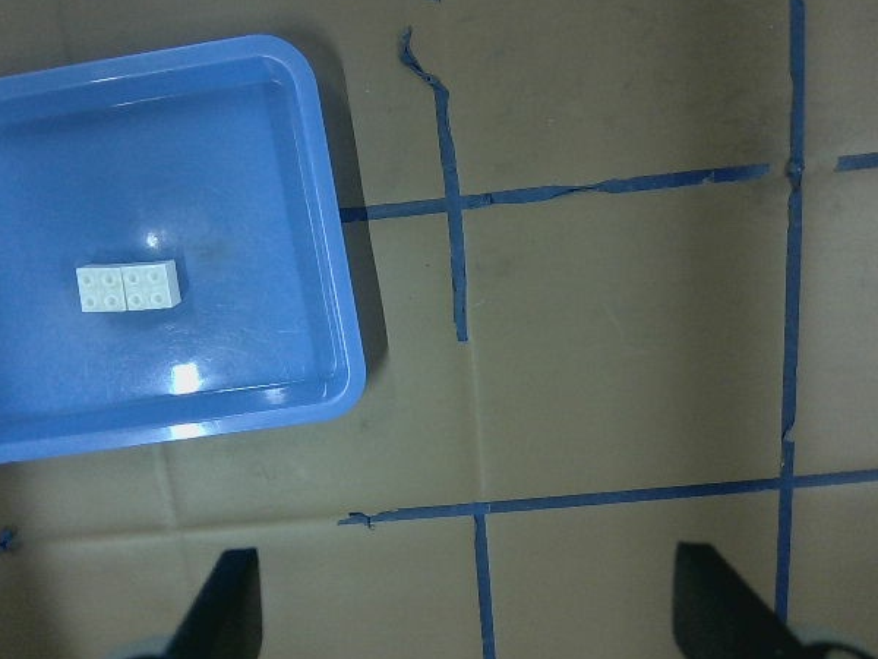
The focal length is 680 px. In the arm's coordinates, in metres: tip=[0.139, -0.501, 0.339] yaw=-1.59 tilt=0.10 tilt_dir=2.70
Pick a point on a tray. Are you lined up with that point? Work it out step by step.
Tray: at (236, 155)
Going straight down, the gripper lands at: (449, 310)
Offset right in the picture ≈ -0.149 m
Offset up in the picture ≈ 0.112 m
Picture right, in the arm's axes = (cos(yaw), sin(yaw)) = (cos(-1.59), sin(-1.59)) = (-0.019, -1.000)
Picture up, in the arm's axes = (-sin(yaw), cos(yaw)) = (1.000, -0.019)
Move = offset right * picture right + offset up * picture up = -0.149 * (-0.019, -1.000) + 0.112 * (1.000, -0.019) = (0.115, 0.147) m
Target = tip + move = (0.139, -0.501) + (0.115, 0.147) = (0.254, -0.354) m
Distance to move = sqrt(0.115^2 + 0.147^2) = 0.187 m
Lined up (within 0.02 m)? 0.187 >= 0.02, so no
